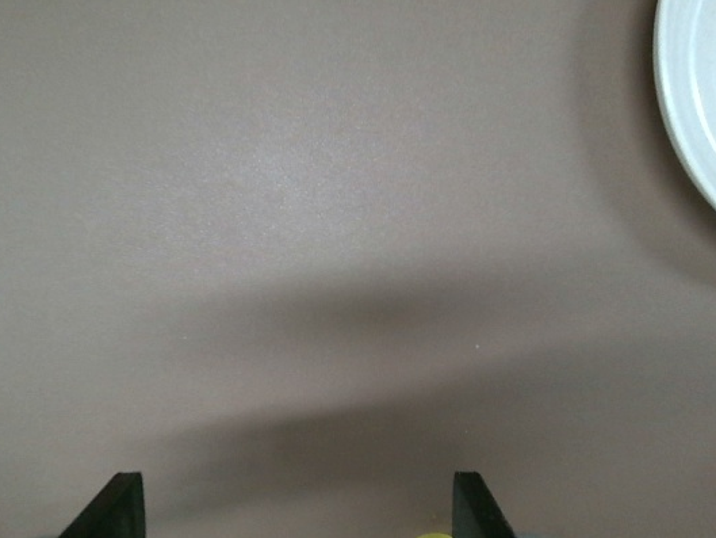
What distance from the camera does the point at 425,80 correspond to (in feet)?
0.76

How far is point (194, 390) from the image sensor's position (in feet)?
0.77

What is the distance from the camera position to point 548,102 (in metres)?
0.24

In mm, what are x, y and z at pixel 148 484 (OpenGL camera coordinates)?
(-97, -99, -234)

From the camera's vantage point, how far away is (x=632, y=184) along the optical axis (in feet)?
0.79

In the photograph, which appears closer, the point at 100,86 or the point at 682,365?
the point at 100,86

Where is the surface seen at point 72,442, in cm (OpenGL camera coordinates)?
(-13.1, -8.0, -23.1)

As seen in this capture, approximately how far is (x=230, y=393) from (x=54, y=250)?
0.10 meters

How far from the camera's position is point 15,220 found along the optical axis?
22.6 centimetres

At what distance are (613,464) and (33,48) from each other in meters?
0.32

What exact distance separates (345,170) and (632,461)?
0.19 m

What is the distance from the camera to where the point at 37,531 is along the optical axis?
232 mm

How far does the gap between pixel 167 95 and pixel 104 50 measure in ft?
0.11

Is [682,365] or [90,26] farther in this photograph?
[682,365]

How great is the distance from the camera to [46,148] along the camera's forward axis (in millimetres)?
225

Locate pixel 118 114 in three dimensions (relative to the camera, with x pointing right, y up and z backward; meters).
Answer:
(-0.105, 0.068, -0.226)

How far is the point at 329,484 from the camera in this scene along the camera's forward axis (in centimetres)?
23.9

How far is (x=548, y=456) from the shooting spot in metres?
0.24

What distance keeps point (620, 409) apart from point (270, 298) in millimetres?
169

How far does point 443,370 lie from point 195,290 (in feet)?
0.39
